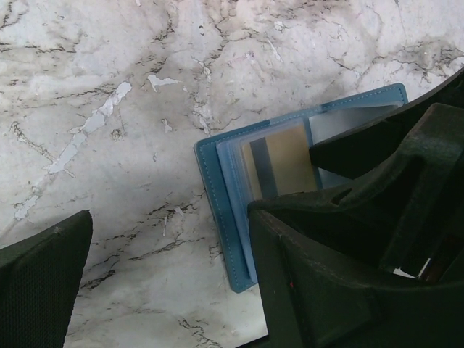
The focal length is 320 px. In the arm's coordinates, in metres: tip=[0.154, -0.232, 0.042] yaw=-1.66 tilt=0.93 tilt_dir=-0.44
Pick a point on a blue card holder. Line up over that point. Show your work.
Blue card holder: at (386, 96)
Spot straight below the gripper: (147, 208)
Gap right in the image: about 0.193 m
Gap up in the image: about 0.080 m
Image right, in the arm's axes = (cos(yaw), sin(yaw)) = (cos(-1.66), sin(-1.66)) = (-0.089, -0.996)
Image up, in the arm's axes = (-sin(yaw), cos(yaw)) = (0.996, -0.089)
Move = gap right * image right + gap up * image up = 0.193 * (-0.089, -0.996) + 0.080 * (0.996, -0.089) = (0.063, -0.199) m
Goal = tip + move = (0.154, -0.232) + (0.063, -0.199) = (0.217, -0.431) m
Length of the move = sqrt(0.063^2 + (-0.199)^2) = 0.209 m
Lined up already (within 0.02 m)? 0.209 >= 0.02, so no
